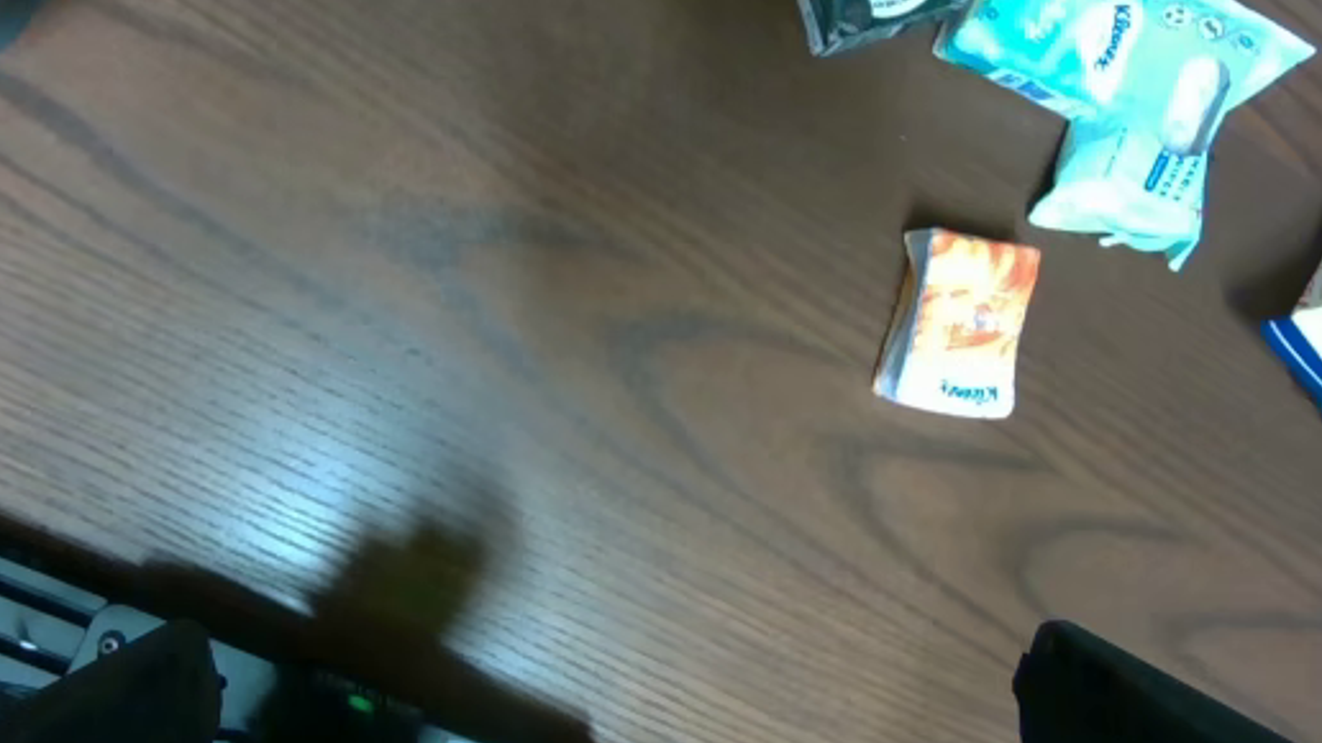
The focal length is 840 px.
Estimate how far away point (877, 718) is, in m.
0.378
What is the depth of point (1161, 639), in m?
0.397
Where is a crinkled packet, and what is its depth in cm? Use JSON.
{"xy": [972, 277], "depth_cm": 33.3}
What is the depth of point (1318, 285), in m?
0.383
